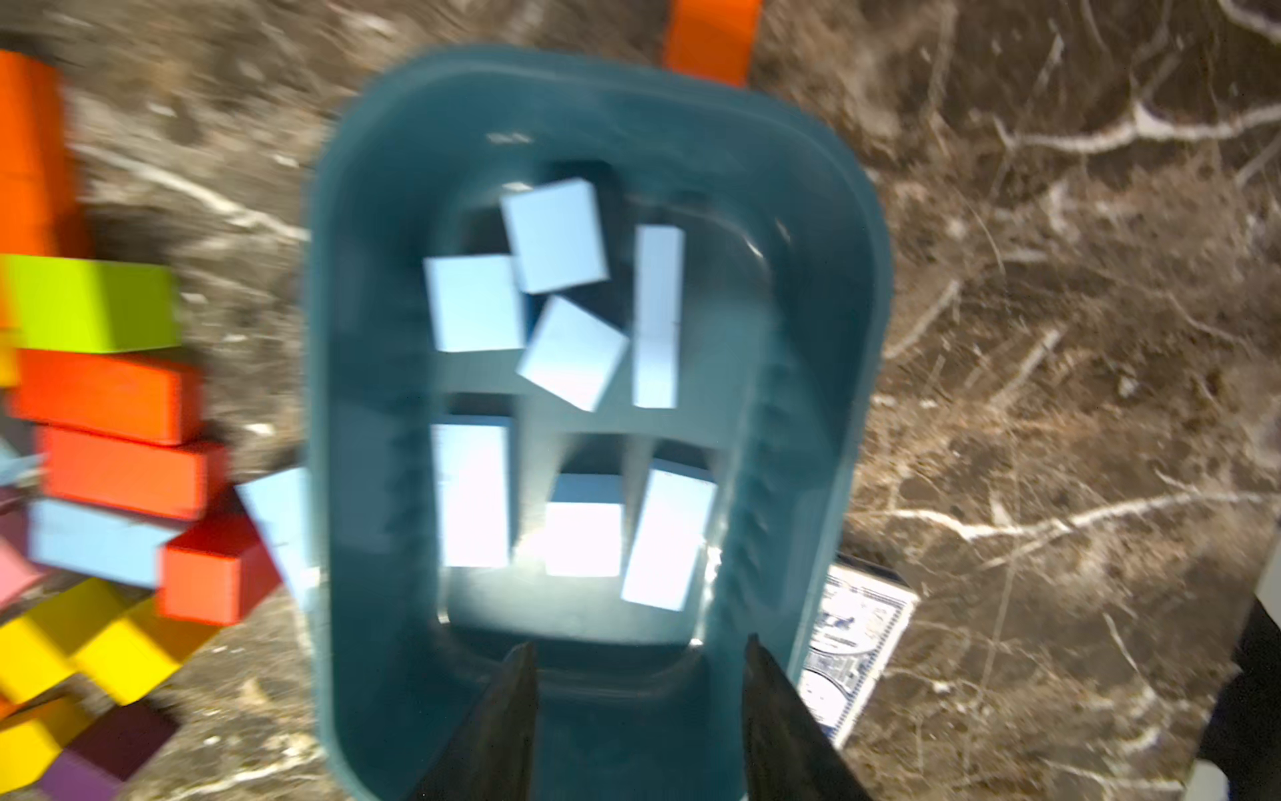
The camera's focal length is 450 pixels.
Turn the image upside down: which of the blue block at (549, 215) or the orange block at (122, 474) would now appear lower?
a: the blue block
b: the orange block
a

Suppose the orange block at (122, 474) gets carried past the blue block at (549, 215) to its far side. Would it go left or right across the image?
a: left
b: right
b

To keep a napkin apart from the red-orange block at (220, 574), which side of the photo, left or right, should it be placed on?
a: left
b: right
b

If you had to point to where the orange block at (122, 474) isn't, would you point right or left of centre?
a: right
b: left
a

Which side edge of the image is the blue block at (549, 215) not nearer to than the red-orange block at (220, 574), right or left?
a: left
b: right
a

